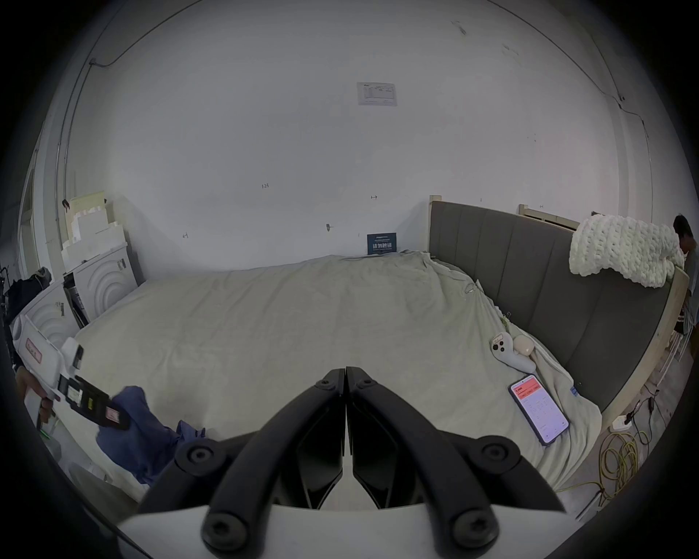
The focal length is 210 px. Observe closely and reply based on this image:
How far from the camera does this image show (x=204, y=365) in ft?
1.43

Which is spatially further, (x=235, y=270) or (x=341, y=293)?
(x=235, y=270)

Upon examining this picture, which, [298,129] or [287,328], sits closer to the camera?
[287,328]

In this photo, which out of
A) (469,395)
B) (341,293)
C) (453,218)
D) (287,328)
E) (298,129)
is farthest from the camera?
(298,129)

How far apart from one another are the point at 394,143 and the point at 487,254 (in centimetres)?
82.8

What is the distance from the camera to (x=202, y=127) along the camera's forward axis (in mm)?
830

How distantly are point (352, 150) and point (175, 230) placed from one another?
1.28 m

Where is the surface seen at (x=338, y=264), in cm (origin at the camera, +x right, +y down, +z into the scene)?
(-5.7, -7.9, 106.0)

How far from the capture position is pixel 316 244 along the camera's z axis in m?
1.20

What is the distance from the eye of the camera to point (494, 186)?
111.1 cm

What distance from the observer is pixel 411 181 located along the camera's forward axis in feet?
3.58

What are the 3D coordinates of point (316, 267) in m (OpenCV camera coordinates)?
(-0.173, -0.064, 1.051)

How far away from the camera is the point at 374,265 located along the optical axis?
1.00 m

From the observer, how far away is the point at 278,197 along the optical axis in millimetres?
1077

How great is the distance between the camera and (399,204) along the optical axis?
3.759 feet

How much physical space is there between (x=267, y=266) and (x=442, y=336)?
1.08m

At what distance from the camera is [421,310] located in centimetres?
60.9

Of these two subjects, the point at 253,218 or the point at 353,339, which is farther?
the point at 253,218

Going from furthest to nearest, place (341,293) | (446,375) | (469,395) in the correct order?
1. (341,293)
2. (446,375)
3. (469,395)

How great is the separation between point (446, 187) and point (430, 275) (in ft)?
2.26

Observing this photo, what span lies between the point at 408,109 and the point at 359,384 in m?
1.38

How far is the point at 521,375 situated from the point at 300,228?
3.899ft

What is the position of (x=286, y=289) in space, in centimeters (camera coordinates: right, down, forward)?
(-26.1, 3.9, 83.0)
